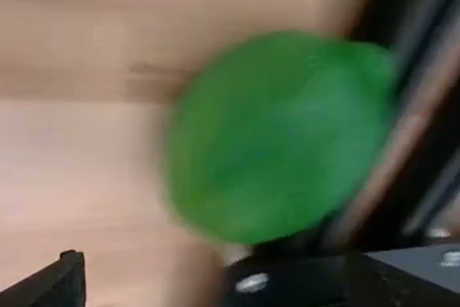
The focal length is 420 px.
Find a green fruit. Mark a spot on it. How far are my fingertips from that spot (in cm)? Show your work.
Where the fingertips would meet: at (223, 269), depth ≈ 10.9 cm
Green fruit: at (281, 137), depth ≈ 10.3 cm
Forward = object depth - fingertip depth = 10.3 - 10.9 = -0.6 cm
Right of the fingertips ≈ 1.4 cm
Down from the fingertips ≈ -3.4 cm
Straight-line distance = √(forward² + right² + down²) = √((-0.6)² + 1.4² + (-3.4)²) = 3.7 cm
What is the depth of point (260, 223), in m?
0.119
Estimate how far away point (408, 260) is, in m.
0.182
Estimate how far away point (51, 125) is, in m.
0.124
